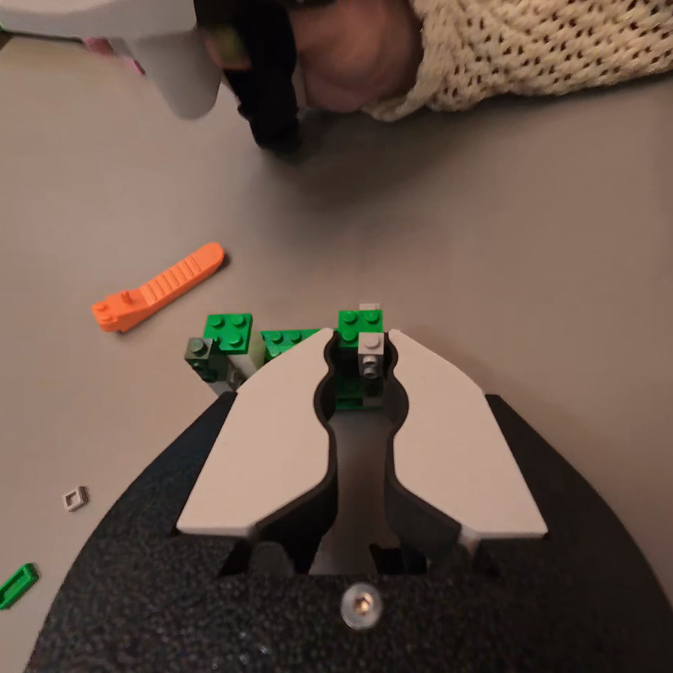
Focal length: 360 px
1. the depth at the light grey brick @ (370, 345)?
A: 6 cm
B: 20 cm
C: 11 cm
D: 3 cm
C
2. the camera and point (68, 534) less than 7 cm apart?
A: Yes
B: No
B
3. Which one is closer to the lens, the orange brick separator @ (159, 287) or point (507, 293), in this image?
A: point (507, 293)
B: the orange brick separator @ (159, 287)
A
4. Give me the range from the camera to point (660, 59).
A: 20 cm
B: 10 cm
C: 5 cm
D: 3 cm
A
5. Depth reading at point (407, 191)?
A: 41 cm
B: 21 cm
B
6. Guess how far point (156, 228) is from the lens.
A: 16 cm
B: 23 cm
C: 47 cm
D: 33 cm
B
